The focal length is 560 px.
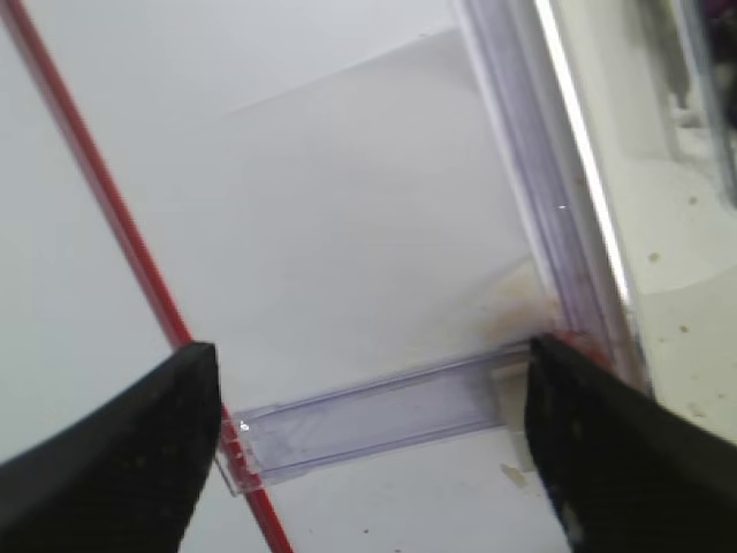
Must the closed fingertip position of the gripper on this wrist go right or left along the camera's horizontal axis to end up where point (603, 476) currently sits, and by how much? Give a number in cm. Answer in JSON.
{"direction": "right", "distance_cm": 3.5}

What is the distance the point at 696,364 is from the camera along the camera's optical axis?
9.01 inches

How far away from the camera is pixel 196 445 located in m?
0.107

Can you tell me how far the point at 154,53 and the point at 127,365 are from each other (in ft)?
0.457

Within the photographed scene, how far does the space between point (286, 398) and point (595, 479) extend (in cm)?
18.7

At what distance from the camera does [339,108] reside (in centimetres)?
21.5

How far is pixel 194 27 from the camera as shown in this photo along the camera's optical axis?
0.693 ft

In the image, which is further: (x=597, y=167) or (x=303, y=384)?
(x=303, y=384)

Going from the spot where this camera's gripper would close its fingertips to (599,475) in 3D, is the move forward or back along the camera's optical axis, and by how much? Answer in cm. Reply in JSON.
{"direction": "back", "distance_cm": 3.3}

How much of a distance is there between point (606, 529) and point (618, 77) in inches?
6.30

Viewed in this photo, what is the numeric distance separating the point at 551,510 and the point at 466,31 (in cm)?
21.2

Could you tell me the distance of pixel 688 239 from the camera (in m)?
0.213

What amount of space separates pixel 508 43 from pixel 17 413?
27.9 centimetres

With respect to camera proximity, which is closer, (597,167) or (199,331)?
(597,167)

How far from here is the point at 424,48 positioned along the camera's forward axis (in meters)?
0.205

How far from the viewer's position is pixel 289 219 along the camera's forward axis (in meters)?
0.231

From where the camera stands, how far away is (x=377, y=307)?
23.9cm

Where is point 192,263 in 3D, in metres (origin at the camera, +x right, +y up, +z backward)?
(-0.076, -0.006, -0.242)

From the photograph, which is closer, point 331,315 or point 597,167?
point 597,167

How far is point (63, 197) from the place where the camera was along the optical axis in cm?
23.9

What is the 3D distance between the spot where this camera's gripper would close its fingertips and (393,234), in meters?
0.113

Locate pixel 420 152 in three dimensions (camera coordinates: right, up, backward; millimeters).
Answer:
(20, 37, -217)

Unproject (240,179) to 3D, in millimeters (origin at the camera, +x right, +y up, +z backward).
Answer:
(-52, 29, -228)

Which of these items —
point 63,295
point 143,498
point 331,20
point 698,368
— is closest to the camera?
point 143,498

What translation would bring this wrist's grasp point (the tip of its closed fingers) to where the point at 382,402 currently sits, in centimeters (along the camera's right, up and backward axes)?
(0.5, -4.1, -13.3)

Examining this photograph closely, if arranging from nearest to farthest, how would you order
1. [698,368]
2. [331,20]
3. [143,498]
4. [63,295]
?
[143,498]
[331,20]
[698,368]
[63,295]

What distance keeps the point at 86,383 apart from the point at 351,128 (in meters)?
0.174
